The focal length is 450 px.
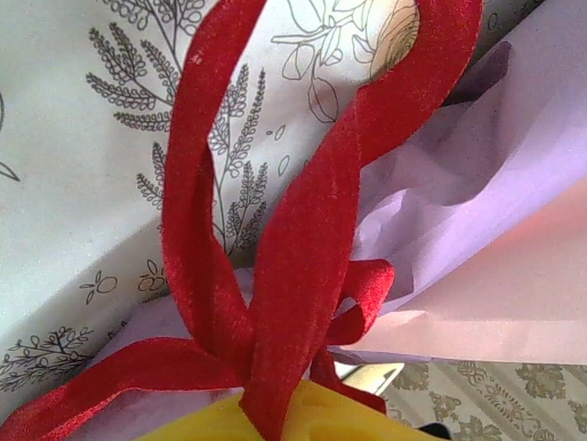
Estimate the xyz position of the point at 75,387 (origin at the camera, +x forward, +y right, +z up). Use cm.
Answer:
(10.5, -5.4, -4.1)

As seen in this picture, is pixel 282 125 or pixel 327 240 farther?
pixel 282 125

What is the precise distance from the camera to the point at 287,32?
98 mm

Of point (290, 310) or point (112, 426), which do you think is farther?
point (112, 426)

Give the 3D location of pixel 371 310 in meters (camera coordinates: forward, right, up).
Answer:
(0.108, 0.019, -0.022)

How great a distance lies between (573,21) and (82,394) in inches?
6.16

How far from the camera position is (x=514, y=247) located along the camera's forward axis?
133 mm

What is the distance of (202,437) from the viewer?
6.9 centimetres

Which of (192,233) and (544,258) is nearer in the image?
(192,233)

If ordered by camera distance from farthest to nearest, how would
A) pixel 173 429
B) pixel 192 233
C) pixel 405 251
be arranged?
pixel 405 251 > pixel 192 233 > pixel 173 429

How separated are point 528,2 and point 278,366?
16.6cm

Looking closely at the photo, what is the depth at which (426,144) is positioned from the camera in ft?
0.413

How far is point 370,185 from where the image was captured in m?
0.119

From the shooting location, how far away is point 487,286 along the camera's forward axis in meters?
0.127

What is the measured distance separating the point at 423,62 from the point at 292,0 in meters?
0.038

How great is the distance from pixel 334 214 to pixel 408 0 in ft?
0.245

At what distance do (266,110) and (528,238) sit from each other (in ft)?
0.280

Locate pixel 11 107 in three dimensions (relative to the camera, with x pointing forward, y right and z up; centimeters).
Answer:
(6.8, -4.4, 1.8)

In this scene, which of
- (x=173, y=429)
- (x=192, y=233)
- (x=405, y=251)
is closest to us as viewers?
(x=173, y=429)

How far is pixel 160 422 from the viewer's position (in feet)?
0.342

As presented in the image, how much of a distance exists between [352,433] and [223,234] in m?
0.074

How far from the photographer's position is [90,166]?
0.277 feet

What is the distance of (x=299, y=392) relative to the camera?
8.2 centimetres
